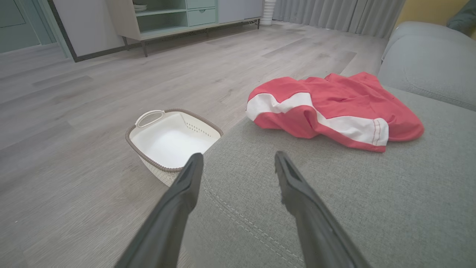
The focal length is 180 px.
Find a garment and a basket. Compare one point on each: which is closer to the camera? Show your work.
Garment: at (334, 104), depth ≈ 26.4 cm
Basket: at (171, 138), depth ≈ 68.1 cm
Depths: 26.4 < 68.1
Answer: garment
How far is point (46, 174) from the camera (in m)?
0.64
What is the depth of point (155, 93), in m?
1.12
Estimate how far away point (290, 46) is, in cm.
206.3
